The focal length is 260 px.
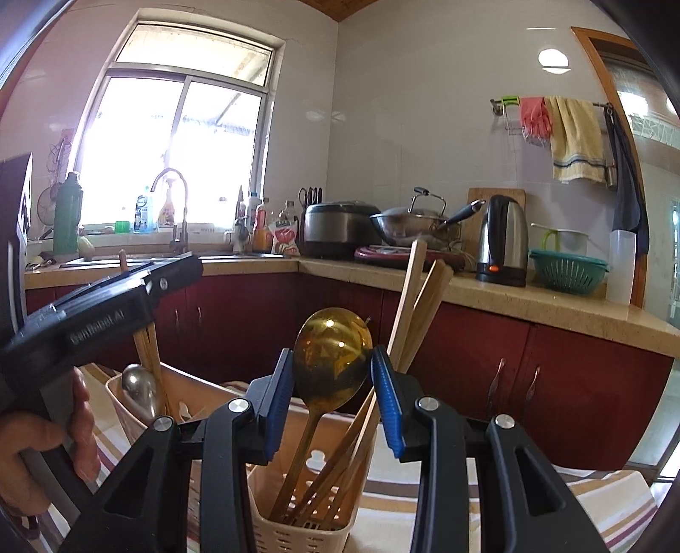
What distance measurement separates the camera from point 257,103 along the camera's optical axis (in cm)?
128.3

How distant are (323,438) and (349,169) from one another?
1.55m

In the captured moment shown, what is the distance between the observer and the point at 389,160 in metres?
1.22

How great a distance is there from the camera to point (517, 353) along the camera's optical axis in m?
0.38

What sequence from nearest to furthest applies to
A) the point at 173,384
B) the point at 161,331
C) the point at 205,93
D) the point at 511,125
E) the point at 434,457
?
the point at 434,457, the point at 173,384, the point at 161,331, the point at 511,125, the point at 205,93

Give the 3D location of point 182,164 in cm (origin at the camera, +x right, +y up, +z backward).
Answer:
(-78.1, 66.6, -108.7)

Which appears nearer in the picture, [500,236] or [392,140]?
[500,236]

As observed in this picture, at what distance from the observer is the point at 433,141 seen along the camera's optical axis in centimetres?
101.5

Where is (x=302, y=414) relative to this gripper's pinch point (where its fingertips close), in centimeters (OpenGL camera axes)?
(-1.9, -4.1, -2.0)

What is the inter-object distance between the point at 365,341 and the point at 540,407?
48.2cm

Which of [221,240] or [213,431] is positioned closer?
[213,431]

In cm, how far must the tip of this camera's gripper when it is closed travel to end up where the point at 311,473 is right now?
9.5

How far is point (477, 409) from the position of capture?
17.10 inches

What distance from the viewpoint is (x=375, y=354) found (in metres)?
0.11

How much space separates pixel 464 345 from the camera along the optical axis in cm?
46.3

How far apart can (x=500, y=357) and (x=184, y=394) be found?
1.626 ft

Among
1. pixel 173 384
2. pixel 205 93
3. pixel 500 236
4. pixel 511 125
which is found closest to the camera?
pixel 173 384

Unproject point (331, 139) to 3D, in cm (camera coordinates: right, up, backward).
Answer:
(-0.2, 102.6, -154.2)

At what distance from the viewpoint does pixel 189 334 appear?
25.48 inches

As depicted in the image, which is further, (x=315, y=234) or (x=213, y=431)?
(x=315, y=234)

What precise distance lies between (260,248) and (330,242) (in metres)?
0.39

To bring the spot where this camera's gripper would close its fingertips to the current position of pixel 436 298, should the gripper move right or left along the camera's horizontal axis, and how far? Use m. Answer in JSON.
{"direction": "right", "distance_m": 0.051}

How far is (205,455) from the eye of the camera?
0.177 feet

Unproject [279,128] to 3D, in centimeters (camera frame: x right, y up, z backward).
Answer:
(-30.8, 97.2, -130.8)

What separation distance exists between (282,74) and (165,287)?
70.20 inches

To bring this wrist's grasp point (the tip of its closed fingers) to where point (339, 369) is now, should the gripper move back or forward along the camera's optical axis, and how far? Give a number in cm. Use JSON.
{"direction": "back", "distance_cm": 1.8}

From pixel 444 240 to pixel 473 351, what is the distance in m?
0.44
